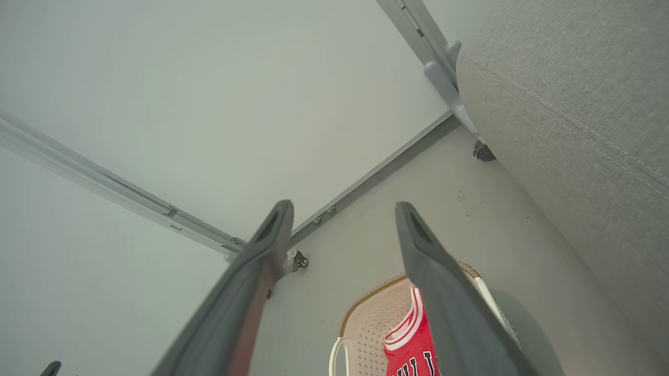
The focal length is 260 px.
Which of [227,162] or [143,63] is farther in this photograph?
[227,162]

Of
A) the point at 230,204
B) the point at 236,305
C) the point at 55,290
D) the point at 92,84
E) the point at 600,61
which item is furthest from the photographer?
the point at 230,204

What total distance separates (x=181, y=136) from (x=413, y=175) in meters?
0.743

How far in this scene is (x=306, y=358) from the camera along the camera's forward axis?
736 millimetres

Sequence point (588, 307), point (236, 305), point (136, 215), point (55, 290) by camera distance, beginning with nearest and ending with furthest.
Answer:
point (236, 305), point (588, 307), point (55, 290), point (136, 215)

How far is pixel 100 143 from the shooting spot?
794 mm

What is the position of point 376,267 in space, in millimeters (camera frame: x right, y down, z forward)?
(125, 229, 727)

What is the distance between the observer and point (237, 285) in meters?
0.070

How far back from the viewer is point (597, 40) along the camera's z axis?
0.695 ft

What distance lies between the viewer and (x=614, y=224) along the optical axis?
19.0 cm

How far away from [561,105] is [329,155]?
2.156 feet

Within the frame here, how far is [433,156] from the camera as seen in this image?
804mm

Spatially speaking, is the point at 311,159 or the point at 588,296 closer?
the point at 588,296

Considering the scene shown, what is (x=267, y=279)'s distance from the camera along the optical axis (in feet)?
0.268

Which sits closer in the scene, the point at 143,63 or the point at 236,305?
the point at 236,305

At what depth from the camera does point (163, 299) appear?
2.453 ft

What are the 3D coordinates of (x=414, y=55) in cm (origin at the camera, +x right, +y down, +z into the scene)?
(21.5, -34.6, 66.3)

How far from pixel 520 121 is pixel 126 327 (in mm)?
956

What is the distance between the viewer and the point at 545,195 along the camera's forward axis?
0.291m

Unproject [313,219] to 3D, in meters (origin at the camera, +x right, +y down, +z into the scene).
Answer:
(-0.077, 0.129, 1.030)

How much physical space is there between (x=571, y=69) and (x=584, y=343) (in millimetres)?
388

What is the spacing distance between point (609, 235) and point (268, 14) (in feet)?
2.353

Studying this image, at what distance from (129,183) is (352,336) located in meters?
0.906
